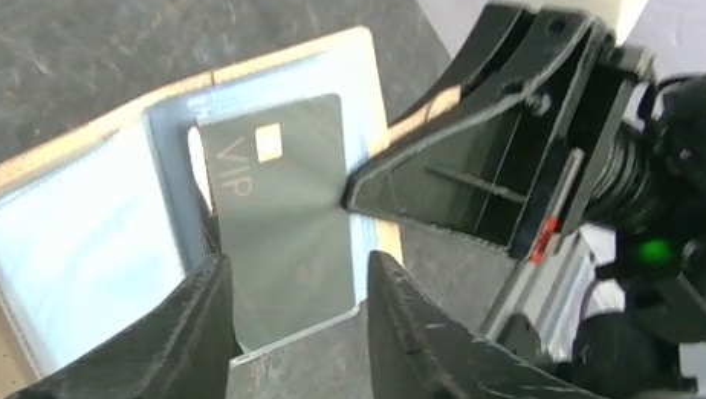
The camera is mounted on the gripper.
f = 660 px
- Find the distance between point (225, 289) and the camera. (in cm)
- Looks like 12.8 cm.
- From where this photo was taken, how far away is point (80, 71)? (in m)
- Around 0.366 m.
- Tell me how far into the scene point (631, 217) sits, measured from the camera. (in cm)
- I'd estimate 33.5 cm.
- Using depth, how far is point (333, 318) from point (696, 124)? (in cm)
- Estimated: 18.9 cm.
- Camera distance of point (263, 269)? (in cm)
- 21.8 cm.
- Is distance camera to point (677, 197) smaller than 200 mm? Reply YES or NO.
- NO
